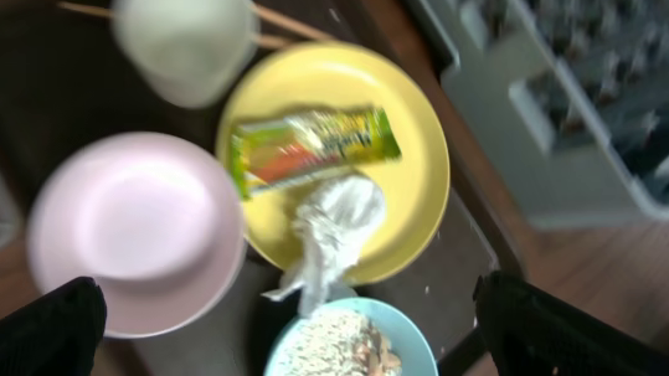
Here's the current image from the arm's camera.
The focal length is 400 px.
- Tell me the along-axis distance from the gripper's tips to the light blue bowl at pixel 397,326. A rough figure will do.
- 0.12m.
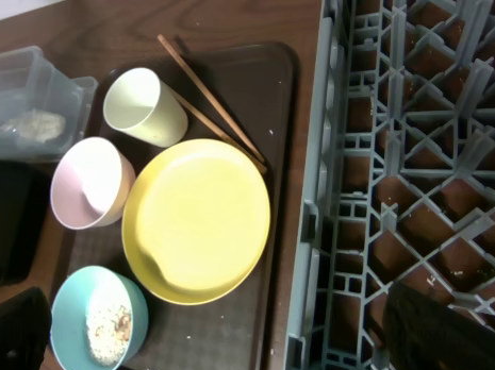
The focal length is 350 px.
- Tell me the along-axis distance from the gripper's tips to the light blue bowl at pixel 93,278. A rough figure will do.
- 0.25m.
